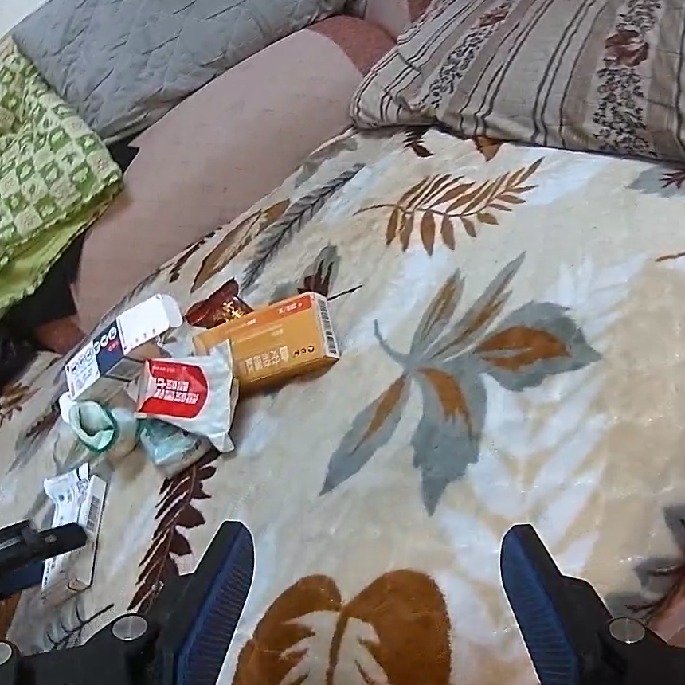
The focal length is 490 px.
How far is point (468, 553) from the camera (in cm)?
20.3
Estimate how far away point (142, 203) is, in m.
0.65
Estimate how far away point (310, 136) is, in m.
0.69
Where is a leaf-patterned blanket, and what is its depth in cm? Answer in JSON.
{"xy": [568, 337], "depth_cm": 24.3}
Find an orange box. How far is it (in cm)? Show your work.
Pixel: (285, 340)
Edges: (255, 311), (281, 381)
Size in the image = sqrt((281 - 255)^2 + (381 - 311)^2) = 75 px
Actual size ≈ 5.2 cm
Depth = focal length * actual size / size in the image = 490 * 5.2 / 75 = 34.0 cm
